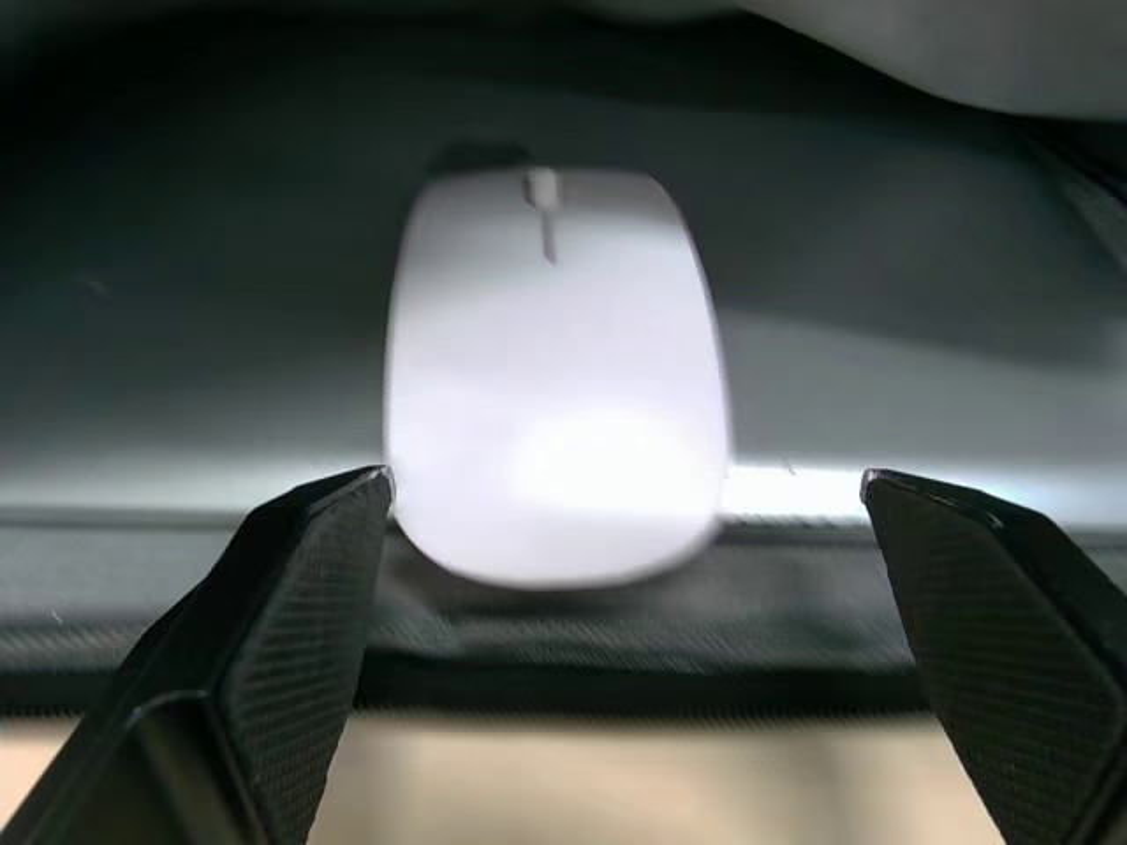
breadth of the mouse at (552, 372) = 2 in.
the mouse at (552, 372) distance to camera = 4 in.
